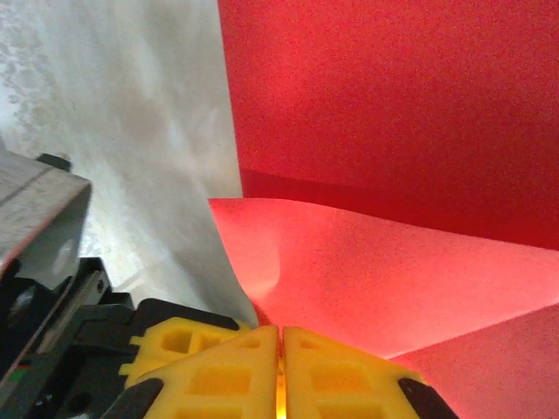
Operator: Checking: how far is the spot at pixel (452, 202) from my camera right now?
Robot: 70 millimetres, roughly.
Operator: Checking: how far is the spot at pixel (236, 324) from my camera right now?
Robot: 137 millimetres, roughly.
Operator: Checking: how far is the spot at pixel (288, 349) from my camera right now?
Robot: 75 millimetres, roughly.
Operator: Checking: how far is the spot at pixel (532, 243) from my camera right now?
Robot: 62 millimetres, roughly.
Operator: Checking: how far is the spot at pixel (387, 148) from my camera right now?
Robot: 76 millimetres, roughly.
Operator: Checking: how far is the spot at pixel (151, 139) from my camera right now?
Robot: 157 millimetres, roughly.
